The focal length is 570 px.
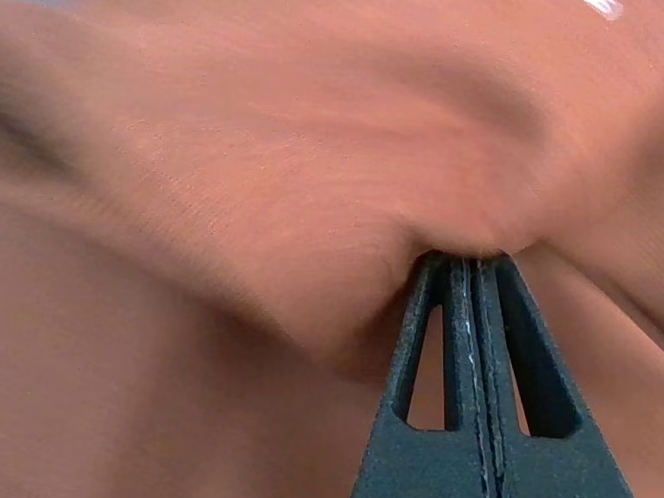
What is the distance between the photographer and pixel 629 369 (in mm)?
122

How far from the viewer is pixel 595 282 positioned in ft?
0.424

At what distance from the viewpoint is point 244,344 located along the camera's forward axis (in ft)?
0.425

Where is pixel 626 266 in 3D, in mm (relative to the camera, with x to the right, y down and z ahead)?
(70, 4, 127)

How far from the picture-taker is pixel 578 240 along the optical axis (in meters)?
0.130

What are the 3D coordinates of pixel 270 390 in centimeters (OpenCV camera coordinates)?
(-1.3, 3.1, 12.7)

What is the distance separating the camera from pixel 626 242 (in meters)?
0.129

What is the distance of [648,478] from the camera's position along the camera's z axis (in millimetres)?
115

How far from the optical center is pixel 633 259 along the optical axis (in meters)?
0.128

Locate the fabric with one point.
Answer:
(207, 174)

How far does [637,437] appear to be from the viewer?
118 millimetres
